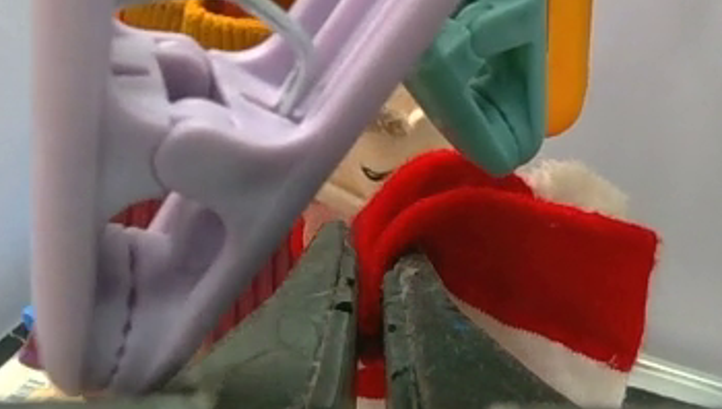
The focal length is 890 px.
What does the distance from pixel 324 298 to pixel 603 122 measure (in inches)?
22.02

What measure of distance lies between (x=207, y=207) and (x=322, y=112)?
1.4 cm

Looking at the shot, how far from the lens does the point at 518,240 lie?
134 millimetres

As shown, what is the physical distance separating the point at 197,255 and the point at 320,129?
0.02 m

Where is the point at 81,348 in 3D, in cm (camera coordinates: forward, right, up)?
(8.2, -2.5, -1.3)

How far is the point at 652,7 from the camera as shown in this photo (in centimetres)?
57.9

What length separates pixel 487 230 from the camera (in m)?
0.13

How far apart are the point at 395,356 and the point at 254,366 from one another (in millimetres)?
15

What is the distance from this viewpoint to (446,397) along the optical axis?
3.14 inches

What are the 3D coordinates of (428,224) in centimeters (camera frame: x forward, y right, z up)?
(13.3, 1.0, -0.3)

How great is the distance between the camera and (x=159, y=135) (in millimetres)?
77

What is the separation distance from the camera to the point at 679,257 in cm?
65.7

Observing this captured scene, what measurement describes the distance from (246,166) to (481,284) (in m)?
0.07

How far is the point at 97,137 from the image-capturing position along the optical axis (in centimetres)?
7.4

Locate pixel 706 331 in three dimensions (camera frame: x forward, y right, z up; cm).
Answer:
(67.6, 26.3, -9.6)

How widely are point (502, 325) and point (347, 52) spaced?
6.7cm

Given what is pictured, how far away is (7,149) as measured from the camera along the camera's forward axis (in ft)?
2.23

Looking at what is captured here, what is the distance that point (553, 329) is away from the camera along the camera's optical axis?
0.454ft
